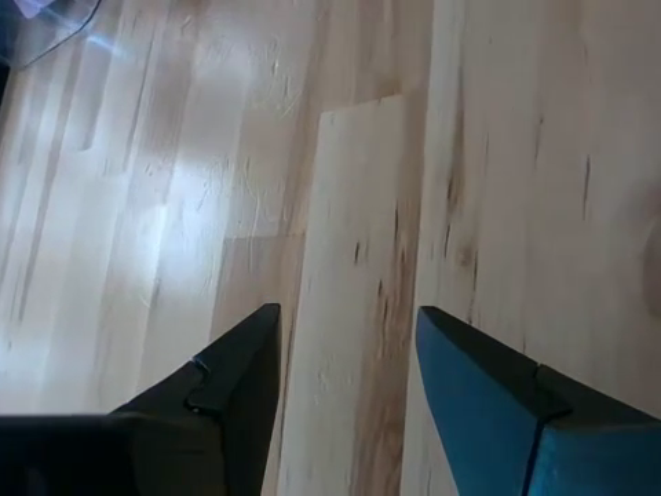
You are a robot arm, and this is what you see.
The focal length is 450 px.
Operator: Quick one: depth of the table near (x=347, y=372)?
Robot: About 15 centimeters
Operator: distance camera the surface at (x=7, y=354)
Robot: About 29 centimeters
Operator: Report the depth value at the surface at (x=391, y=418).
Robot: About 14 centimeters
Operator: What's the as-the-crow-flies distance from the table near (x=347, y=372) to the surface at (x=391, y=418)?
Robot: About 2 centimeters
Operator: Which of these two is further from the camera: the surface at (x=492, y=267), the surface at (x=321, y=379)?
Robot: The surface at (x=321, y=379)
